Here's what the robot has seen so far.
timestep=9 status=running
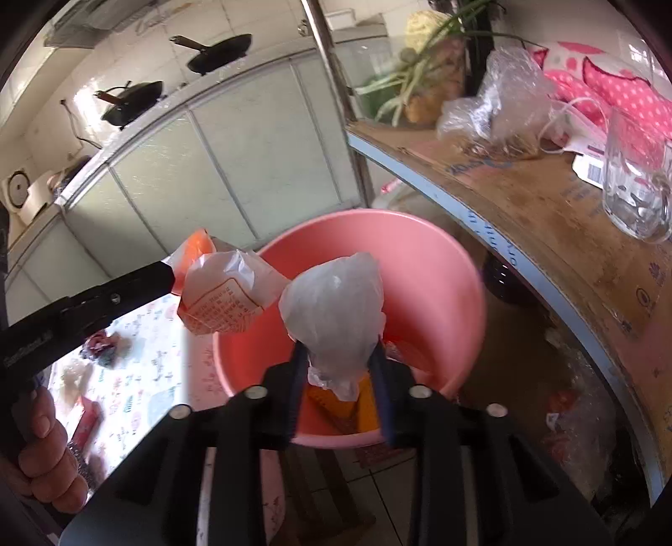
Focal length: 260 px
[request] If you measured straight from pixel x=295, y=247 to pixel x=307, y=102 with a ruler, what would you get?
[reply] Approx. 78.0 cm
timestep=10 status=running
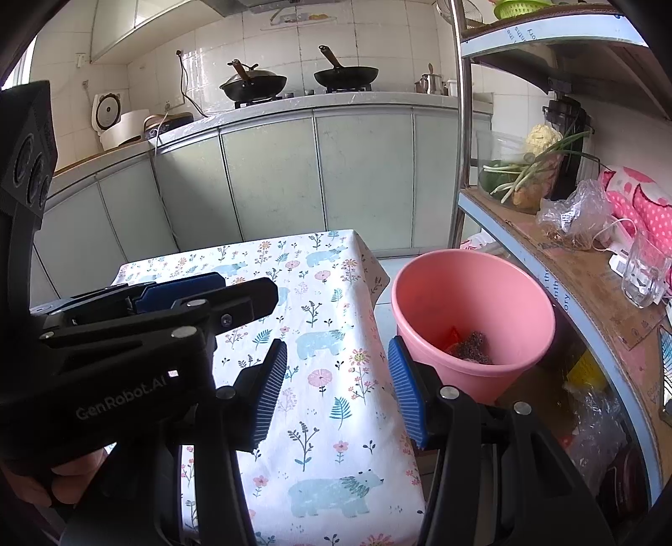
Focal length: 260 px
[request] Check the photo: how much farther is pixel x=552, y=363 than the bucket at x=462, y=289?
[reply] Approx. 10.0 cm
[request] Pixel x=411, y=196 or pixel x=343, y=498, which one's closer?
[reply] Pixel x=343, y=498
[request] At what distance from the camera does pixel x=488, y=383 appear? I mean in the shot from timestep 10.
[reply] Approx. 22.2 cm
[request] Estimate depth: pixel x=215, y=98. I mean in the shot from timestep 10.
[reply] Approx. 122.3 cm
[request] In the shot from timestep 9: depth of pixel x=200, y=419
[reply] Approx. 6.5 cm
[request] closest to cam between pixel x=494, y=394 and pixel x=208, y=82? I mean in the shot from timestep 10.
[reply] Pixel x=494, y=394
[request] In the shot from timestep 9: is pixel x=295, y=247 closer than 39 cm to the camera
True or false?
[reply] True
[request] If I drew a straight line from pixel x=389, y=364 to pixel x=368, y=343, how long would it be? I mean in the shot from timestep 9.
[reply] Approx. 1.5 cm
